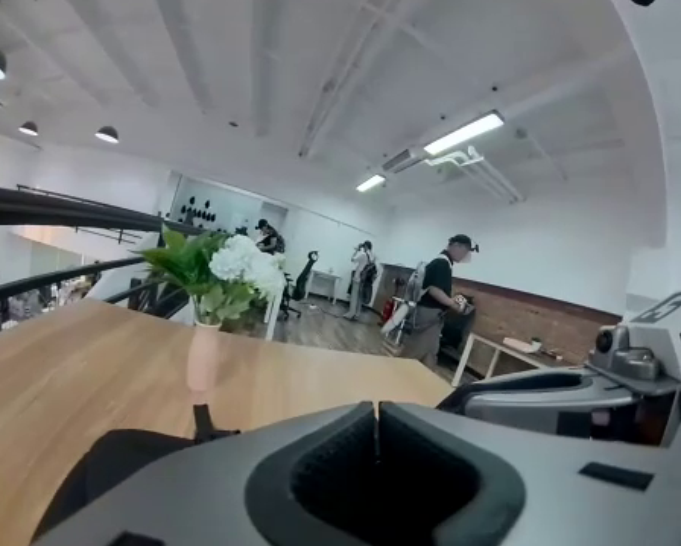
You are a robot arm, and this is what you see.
Farther one, the spot at pixel [351, 204] or the spot at pixel [573, 306]? Return JSON.
Answer:
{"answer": "spot at pixel [351, 204]"}
Along the viewing direction, how far away is the spot at pixel [324, 143] in m? Return JSON.
Answer:
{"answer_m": 4.76}
What's the camera's distance to the spot at pixel [380, 247] in m? Return JSON.
Answer:
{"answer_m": 6.06}
The spot at pixel [575, 195] or the spot at pixel [338, 140], farther from camera? Return JSON.
Answer:
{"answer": "spot at pixel [338, 140]"}
